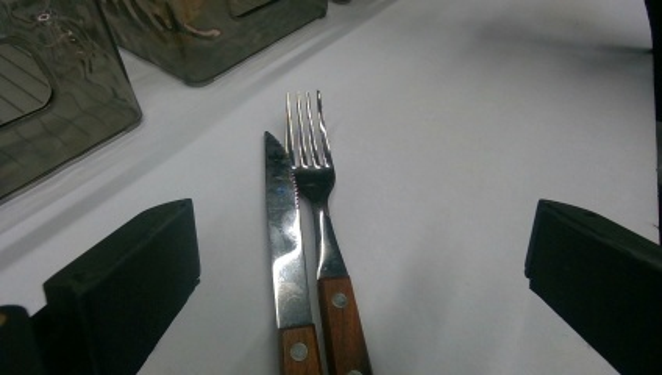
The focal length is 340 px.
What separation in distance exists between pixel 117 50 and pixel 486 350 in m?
0.207

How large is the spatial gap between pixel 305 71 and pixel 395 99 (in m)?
0.066

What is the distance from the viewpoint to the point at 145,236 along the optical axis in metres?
0.068

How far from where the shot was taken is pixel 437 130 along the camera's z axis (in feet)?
0.699

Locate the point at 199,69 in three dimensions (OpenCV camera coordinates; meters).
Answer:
(-0.080, -0.072, 0.205)

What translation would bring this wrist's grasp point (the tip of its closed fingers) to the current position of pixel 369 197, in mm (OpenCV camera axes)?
(10, -2, 60)

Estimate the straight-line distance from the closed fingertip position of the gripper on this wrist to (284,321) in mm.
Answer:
50

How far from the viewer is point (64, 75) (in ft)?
0.468

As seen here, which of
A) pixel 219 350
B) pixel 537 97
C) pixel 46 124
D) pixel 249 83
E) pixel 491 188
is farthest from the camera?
pixel 537 97

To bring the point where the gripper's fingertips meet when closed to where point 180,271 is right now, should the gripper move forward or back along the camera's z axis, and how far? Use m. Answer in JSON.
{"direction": "back", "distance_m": 0.036}

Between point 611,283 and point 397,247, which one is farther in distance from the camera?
point 397,247

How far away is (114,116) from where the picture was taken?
0.562ft

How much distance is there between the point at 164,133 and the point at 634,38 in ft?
1.433

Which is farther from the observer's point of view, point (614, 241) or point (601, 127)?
point (601, 127)

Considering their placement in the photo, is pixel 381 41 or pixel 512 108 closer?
pixel 512 108

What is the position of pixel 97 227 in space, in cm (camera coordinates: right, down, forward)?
(-10.1, 1.7, 14.6)

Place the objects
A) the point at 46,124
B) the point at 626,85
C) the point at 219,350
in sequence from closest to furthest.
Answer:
the point at 219,350 < the point at 46,124 < the point at 626,85

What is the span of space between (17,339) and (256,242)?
105mm

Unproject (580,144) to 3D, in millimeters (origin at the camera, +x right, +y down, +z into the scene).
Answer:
(163, -28, 220)

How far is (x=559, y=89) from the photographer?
26.0 cm

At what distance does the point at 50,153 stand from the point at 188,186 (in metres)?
0.061

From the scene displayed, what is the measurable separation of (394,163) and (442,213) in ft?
0.128

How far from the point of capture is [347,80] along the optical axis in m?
0.237

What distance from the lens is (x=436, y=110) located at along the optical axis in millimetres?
227

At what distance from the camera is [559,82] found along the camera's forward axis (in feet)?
0.880

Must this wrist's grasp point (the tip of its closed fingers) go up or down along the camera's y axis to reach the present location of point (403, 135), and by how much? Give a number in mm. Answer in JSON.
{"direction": "up", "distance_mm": 39}

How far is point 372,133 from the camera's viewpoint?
20.5cm
